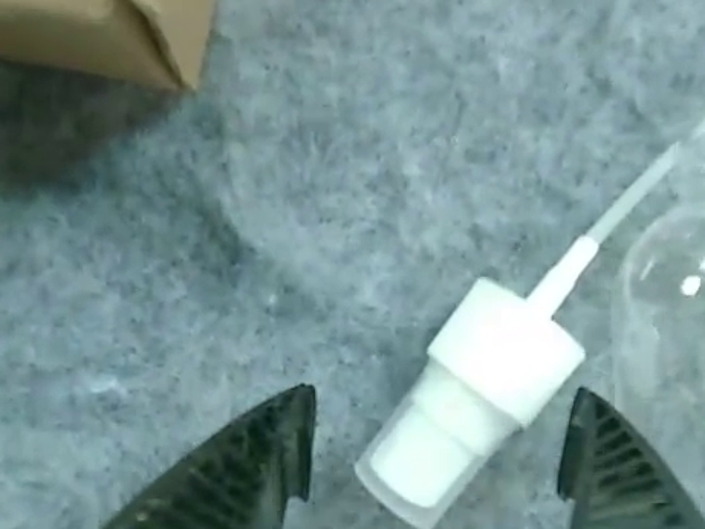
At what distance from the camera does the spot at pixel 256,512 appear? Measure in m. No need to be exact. approx. 0.09 meters
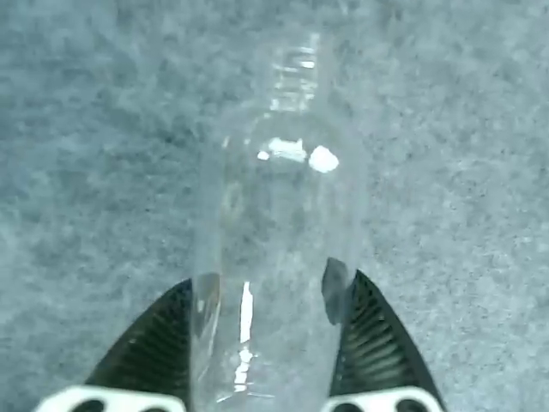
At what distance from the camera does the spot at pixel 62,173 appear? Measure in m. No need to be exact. approx. 0.11 meters
